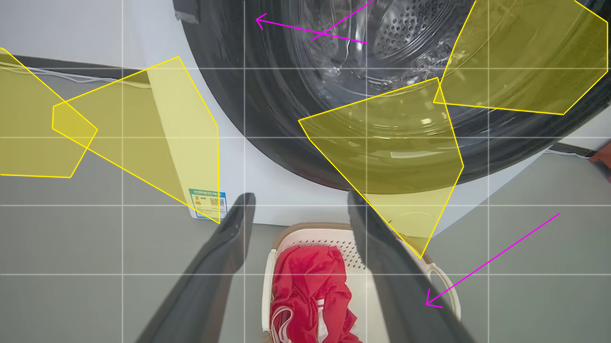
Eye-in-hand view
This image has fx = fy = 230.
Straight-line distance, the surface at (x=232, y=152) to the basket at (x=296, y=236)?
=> about 0.188 m
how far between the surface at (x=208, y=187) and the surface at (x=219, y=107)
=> about 0.191 m
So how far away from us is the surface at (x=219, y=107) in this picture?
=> about 0.314 m
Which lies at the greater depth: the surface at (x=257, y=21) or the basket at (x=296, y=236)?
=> the basket at (x=296, y=236)
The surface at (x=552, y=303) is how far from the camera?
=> about 0.567 m
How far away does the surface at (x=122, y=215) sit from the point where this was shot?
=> about 0.507 m
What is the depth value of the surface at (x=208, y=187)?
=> about 0.445 m
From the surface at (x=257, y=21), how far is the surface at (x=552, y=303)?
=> about 0.929 m
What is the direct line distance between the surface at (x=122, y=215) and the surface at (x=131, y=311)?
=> about 0.208 m
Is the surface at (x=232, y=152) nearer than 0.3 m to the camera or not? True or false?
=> false
